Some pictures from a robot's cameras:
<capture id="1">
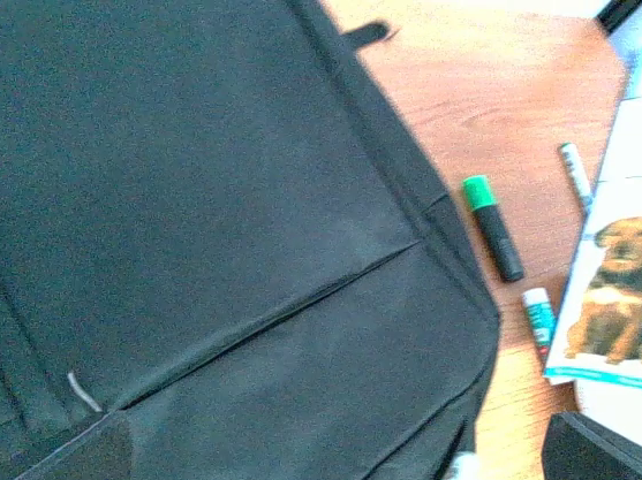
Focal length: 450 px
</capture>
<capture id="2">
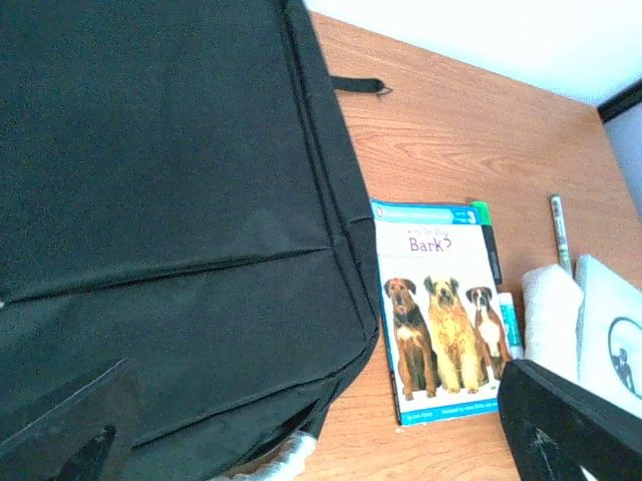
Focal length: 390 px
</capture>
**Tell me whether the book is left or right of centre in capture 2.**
right

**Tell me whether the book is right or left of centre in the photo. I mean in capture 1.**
right

